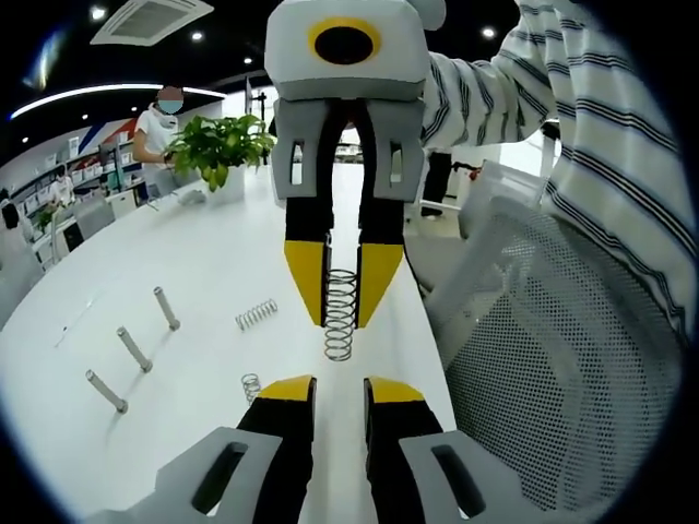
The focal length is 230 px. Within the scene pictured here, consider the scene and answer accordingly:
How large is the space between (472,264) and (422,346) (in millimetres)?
111

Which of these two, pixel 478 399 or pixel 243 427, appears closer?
pixel 243 427

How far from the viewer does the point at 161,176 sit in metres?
0.978

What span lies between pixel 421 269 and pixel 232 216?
761mm

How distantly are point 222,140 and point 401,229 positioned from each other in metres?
0.706

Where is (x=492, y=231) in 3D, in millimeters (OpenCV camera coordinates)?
(166, -45, 220)

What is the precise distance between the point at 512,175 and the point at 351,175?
89.6 cm

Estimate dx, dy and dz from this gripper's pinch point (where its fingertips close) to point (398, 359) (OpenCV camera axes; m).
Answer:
(0.050, 0.029, 0.099)

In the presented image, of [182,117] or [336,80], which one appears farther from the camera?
[182,117]

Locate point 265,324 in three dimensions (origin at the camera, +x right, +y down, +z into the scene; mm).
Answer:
(-89, 60, 249)

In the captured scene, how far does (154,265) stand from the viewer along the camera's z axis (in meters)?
0.348

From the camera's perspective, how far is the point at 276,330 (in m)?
0.242

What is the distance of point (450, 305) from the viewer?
0.263 meters

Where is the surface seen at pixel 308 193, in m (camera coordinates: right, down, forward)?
(-0.018, -0.039, 0.110)

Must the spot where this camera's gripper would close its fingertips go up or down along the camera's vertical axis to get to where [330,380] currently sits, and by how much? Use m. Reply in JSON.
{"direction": "down", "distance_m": 0.040}

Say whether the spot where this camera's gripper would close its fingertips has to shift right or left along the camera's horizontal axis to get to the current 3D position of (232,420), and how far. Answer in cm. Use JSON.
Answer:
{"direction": "left", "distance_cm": 9.7}

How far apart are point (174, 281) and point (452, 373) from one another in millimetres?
426

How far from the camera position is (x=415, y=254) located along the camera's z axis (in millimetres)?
1070

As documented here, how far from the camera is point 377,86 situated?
0.086m

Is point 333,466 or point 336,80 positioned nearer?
point 336,80

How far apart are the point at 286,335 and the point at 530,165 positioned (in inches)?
159.50

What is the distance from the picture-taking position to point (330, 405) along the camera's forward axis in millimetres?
171

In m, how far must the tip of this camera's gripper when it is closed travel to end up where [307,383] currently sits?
0.029

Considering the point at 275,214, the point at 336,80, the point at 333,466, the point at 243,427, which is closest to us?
the point at 243,427

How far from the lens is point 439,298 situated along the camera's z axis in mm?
277

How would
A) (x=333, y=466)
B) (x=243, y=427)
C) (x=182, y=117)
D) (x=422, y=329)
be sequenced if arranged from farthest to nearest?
(x=182, y=117)
(x=422, y=329)
(x=333, y=466)
(x=243, y=427)

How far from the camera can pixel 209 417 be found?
0.473 ft
